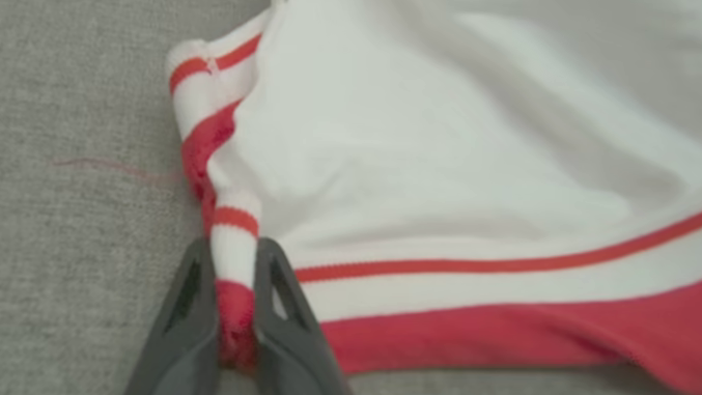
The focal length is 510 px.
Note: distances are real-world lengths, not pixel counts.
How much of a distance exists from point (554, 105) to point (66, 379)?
13.0 centimetres

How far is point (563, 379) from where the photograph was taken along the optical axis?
11.9cm

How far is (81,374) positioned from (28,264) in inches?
0.96

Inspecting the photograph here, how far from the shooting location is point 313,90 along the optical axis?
127mm

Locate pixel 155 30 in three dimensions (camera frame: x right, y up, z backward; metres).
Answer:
(-0.058, 0.050, -0.146)

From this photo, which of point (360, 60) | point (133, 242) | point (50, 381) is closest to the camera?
point (50, 381)

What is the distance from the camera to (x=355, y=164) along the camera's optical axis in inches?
4.68

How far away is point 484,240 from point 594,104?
0.167 ft

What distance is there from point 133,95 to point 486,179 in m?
0.091

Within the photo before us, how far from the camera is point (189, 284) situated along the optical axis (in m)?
0.085

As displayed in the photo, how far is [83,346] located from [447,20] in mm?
123

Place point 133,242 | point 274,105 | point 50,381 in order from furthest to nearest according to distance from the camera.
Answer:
point 274,105 → point 133,242 → point 50,381

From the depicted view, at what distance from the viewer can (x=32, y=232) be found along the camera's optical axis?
90mm

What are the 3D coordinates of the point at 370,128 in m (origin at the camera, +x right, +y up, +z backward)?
(0.005, 0.017, -0.128)

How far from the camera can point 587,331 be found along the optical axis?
0.115m

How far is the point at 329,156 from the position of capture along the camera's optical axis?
0.384ft

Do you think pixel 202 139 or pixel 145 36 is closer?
pixel 202 139

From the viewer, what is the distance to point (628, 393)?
4.88 inches

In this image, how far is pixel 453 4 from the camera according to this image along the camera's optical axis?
0.485 ft

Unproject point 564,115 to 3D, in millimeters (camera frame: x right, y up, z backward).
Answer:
(54, 21, -143)

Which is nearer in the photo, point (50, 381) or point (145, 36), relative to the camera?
point (50, 381)

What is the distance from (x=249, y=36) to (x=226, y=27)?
0.032 meters

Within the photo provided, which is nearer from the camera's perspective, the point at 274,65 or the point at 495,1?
the point at 274,65
